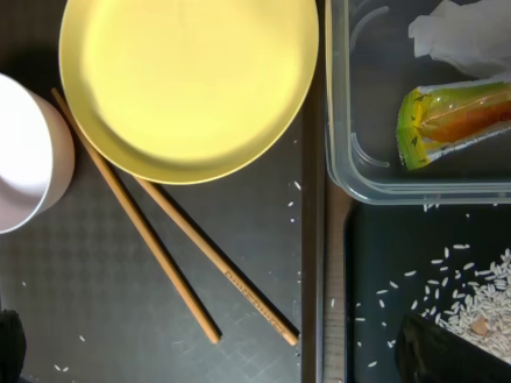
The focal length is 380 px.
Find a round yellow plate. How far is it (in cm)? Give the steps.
Position in the image: (186, 70)
Edge pixels: (65, 91), (306, 91)
Size in pixels = 306 - 65 = 241 px
True size ≈ 17.6 cm
Depth = focal length · true size / size in pixels = 380 · 17.6 / 241 = 27.8 cm
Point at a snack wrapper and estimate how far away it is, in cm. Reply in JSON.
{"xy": [455, 114], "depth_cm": 21.8}
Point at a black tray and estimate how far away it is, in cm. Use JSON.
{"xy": [96, 292], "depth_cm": 32.2}
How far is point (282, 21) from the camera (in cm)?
25.3
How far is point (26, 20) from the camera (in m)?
0.307
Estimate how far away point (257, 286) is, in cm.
28.4
